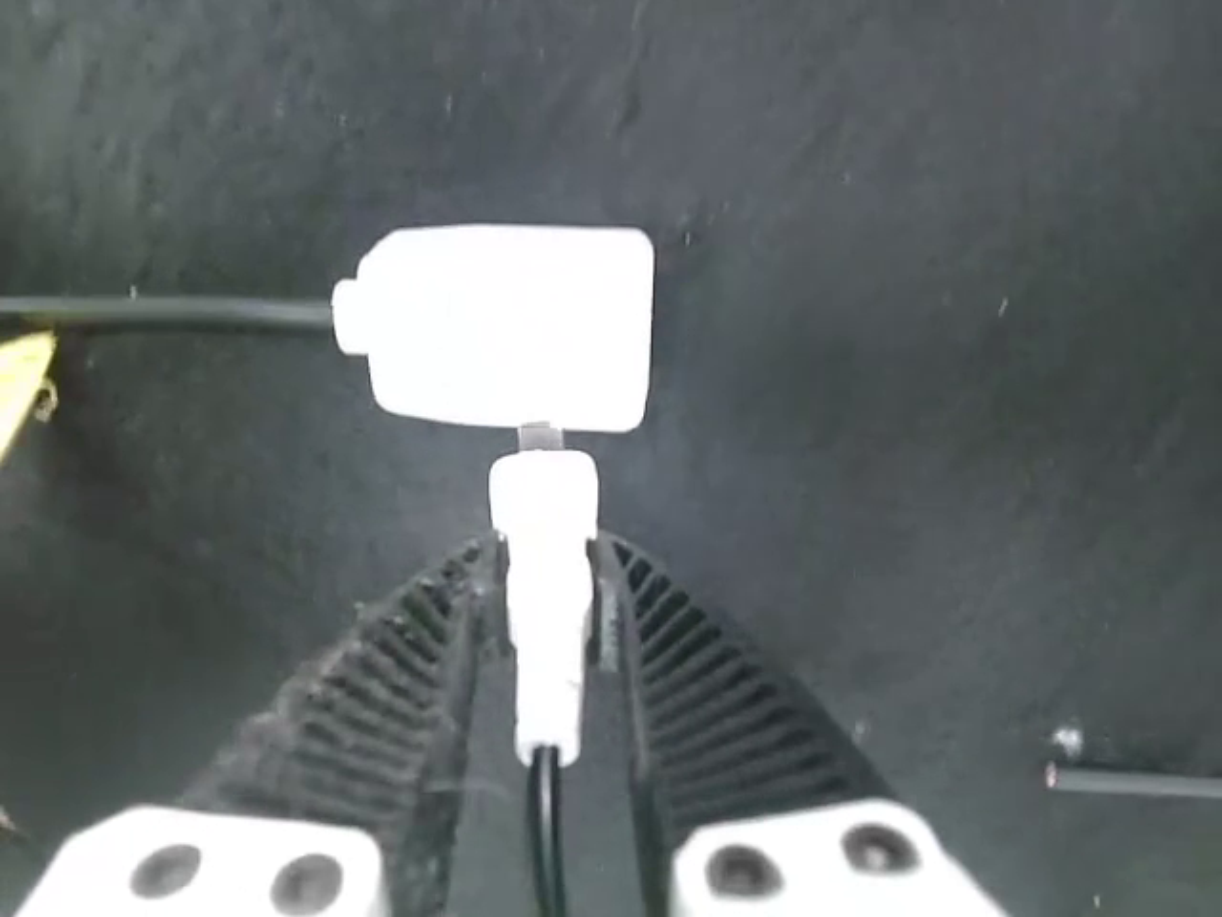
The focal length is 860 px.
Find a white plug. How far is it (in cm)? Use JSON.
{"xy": [543, 631], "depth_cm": 11.4}
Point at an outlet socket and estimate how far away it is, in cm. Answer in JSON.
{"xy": [506, 325], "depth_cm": 14.6}
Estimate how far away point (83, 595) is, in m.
0.20
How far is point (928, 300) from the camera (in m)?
0.16
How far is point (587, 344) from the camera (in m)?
0.15
